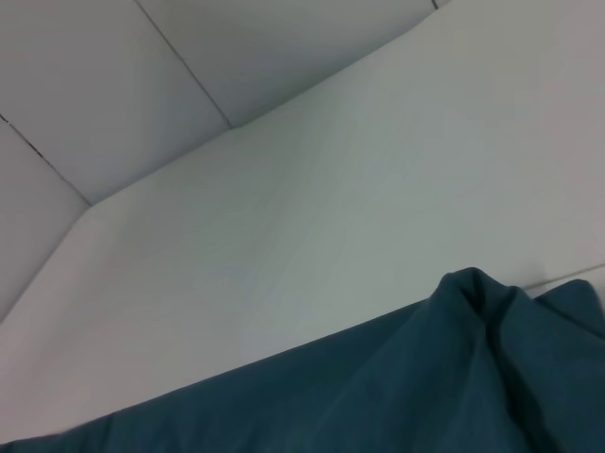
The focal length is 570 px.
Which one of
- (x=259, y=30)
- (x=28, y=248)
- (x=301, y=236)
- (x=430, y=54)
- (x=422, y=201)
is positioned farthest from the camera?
(x=28, y=248)

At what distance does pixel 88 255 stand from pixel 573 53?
777 mm

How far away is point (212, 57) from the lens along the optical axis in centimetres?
93.9

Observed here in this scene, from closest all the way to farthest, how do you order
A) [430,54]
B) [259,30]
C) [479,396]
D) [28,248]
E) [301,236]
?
[479,396], [301,236], [430,54], [259,30], [28,248]

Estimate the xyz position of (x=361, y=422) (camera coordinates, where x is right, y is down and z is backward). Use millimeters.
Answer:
(29, 106, -315)

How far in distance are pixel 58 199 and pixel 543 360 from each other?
1083 millimetres

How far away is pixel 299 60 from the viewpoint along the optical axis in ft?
2.993

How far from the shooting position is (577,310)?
29.2 cm

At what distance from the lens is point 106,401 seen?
22.01 inches

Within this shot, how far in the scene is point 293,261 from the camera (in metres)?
0.543

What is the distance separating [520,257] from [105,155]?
922 millimetres

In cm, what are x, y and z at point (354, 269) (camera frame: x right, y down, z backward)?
(3.9, 3.4, -47.5)

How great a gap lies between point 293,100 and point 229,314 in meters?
0.490

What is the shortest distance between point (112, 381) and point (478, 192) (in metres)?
0.401

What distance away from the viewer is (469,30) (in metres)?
0.712

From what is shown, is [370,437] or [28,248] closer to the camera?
[370,437]

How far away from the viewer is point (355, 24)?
0.860 meters

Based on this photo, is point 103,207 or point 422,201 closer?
point 422,201

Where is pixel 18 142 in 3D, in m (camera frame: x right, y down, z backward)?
(-0.561, -0.166, -1.121)

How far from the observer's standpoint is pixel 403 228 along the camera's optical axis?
477 mm

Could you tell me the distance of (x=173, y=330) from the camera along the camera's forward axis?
23.05 inches

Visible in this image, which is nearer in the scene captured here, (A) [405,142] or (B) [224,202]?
(A) [405,142]

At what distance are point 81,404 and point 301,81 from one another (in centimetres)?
58.5
